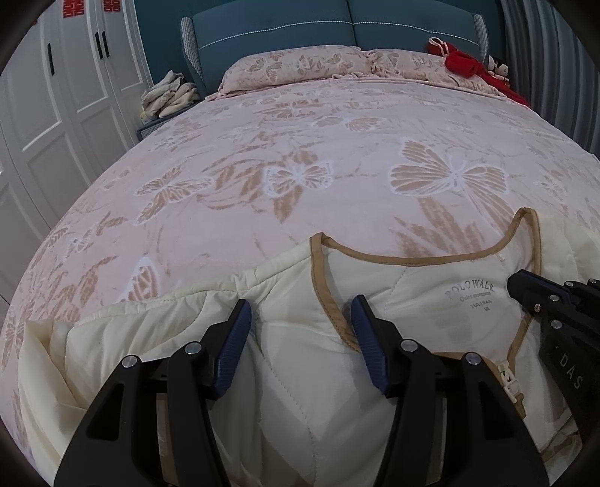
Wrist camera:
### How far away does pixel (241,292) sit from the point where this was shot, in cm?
Approximately 12.5 centimeters.

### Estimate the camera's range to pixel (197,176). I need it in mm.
Estimated at 241 millimeters.

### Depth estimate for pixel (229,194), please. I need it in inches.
Depth: 7.9 inches.

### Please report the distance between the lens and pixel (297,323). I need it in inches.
About 4.2 inches from the camera.

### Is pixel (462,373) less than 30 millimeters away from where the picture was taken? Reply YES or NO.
NO

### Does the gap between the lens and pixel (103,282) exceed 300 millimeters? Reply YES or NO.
NO

